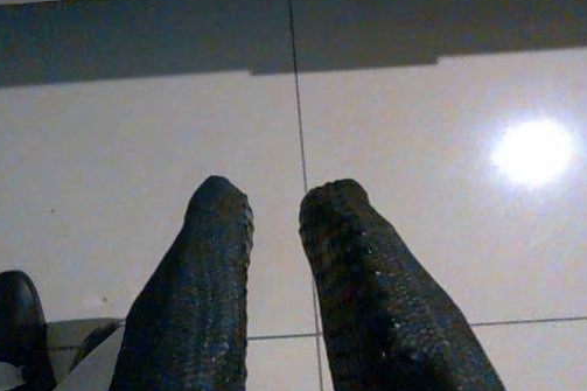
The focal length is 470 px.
- object width the bright ceiling light seen at (533, 152): 9.7 cm
